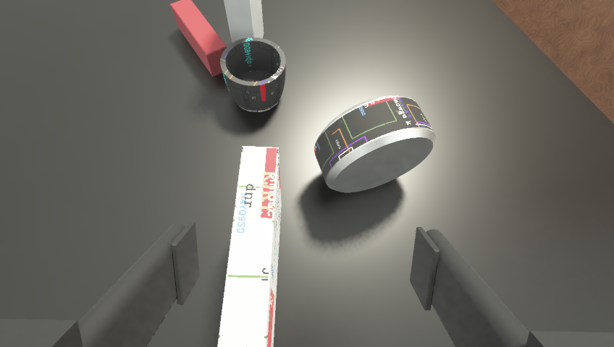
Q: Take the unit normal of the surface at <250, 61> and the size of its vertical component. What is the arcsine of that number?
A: 6°
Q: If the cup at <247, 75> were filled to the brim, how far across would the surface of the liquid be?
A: 2 inches
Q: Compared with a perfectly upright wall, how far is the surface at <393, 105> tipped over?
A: 81°
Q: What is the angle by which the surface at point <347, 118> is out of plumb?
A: 55°
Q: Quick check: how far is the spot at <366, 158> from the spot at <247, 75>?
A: 6 inches
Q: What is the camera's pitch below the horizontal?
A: 64°
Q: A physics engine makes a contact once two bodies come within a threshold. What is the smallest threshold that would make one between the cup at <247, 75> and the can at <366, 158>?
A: 3 inches
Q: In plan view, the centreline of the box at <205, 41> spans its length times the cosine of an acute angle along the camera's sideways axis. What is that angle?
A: 56°
